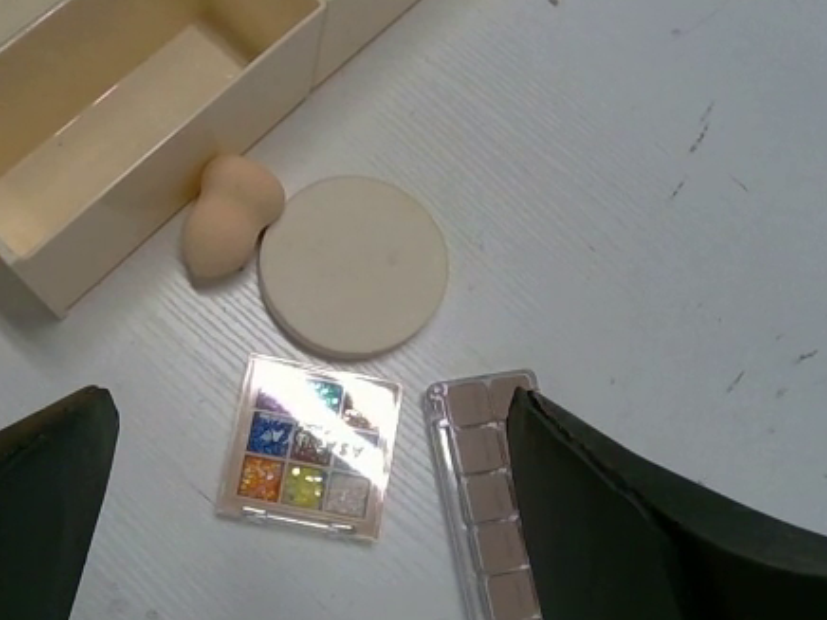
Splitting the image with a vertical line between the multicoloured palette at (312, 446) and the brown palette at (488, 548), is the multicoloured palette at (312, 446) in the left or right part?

left

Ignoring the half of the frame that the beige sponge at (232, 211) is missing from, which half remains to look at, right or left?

left

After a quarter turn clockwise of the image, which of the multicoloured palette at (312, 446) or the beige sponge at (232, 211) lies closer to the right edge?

the beige sponge

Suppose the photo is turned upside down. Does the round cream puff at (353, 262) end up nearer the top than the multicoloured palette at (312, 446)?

no

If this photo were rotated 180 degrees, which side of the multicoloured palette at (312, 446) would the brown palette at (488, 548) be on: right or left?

left

